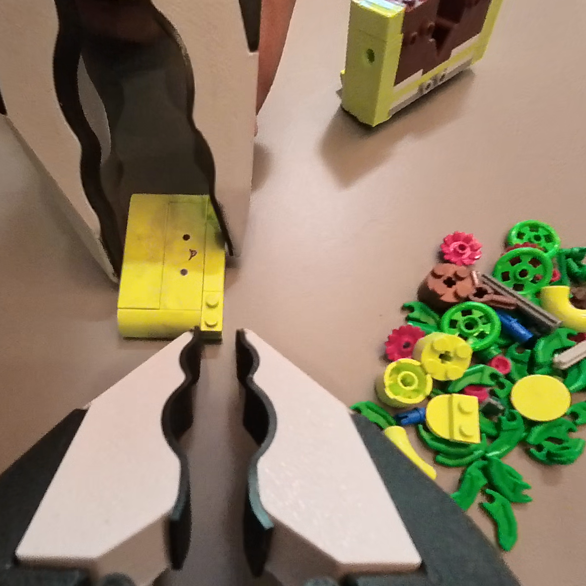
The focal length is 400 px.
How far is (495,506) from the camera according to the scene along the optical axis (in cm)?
13.7

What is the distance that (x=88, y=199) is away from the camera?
14.2 cm

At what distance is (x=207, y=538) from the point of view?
0.402 ft

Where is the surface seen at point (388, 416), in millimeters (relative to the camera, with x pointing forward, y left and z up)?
(146, -32, -45)

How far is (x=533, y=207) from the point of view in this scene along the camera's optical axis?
7.82 inches

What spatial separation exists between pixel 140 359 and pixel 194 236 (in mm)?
54

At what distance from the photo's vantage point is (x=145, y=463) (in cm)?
7.1

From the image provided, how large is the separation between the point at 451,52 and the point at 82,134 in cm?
15.8

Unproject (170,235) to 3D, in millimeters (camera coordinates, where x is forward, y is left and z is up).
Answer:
(163, 51, 22)

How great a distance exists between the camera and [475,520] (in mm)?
137

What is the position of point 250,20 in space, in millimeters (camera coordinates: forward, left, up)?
(133, 15, 76)

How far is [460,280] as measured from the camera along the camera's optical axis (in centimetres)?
16.8

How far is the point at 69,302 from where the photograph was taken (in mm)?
156

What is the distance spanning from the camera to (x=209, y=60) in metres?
0.135
